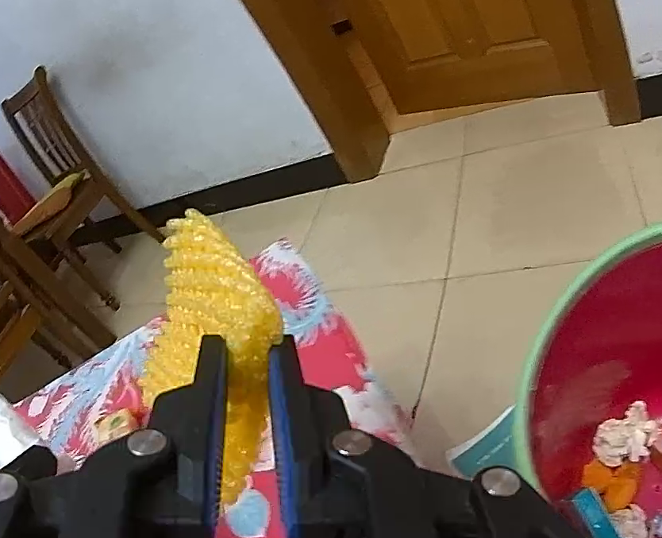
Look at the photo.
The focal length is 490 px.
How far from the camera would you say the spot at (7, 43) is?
1.51 meters
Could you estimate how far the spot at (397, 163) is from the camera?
1.59 meters
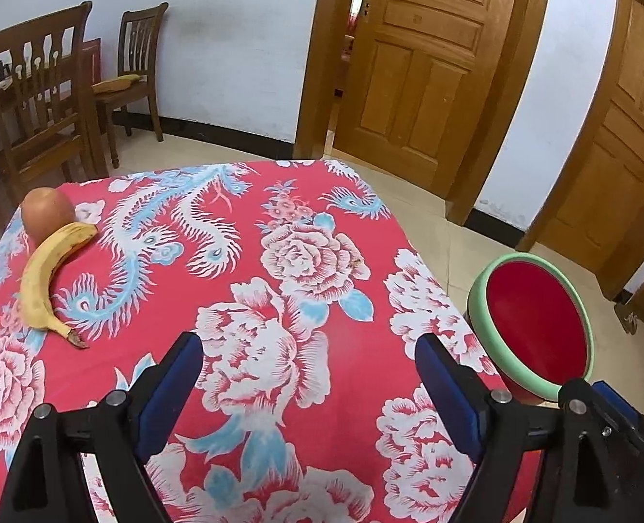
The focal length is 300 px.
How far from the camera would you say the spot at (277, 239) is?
0.33 meters
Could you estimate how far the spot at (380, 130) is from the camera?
1.58 meters
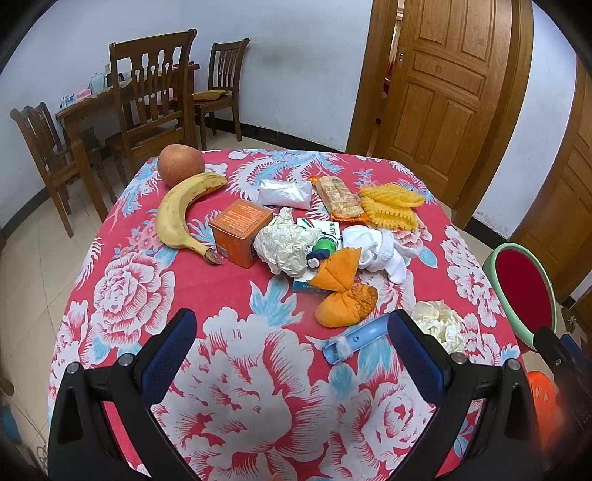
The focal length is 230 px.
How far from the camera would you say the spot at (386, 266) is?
0.23 meters
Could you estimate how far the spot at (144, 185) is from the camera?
0.32 meters
